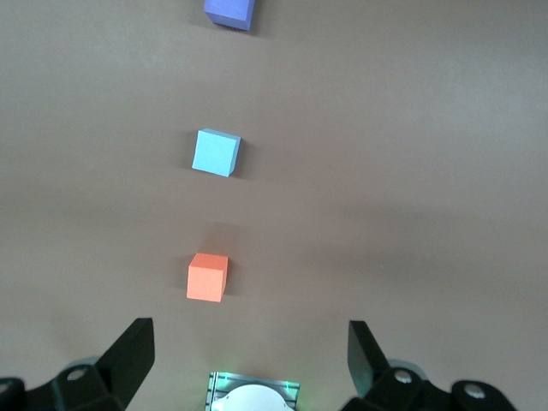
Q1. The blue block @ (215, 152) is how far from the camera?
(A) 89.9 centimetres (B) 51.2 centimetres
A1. (B)

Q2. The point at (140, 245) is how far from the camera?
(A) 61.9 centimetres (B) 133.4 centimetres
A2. (A)

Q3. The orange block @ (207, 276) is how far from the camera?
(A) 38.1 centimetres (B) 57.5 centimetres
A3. (B)

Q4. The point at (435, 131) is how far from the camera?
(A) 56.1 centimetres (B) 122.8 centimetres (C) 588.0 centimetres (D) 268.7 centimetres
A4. (A)

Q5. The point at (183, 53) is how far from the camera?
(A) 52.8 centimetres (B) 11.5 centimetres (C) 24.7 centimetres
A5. (A)

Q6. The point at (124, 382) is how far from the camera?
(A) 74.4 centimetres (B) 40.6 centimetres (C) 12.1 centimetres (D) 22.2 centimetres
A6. (C)

